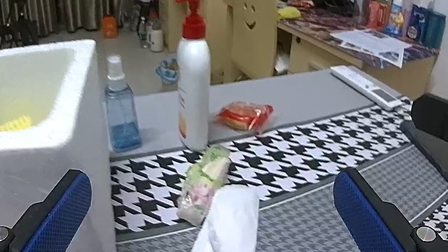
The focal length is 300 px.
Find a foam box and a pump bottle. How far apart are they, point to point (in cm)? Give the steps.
Foam box: pixel (8, 135), depth ~ 13.7 cm
Pump bottle: pixel (193, 78), depth ~ 34.3 cm
Offset across the image ~ 10.1 cm
Depth offset = 34.3 - 13.7 = 20.6 cm
Distance = sqrt(offset across the image**2 + depth offset**2) = sqrt(10.1**2 + 20.6**2) = 22.9 cm
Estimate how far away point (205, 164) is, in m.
0.321
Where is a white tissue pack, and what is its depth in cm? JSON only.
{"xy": [228, 235], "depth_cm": 24.8}
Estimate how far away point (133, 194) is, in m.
0.312
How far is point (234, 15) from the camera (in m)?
1.408
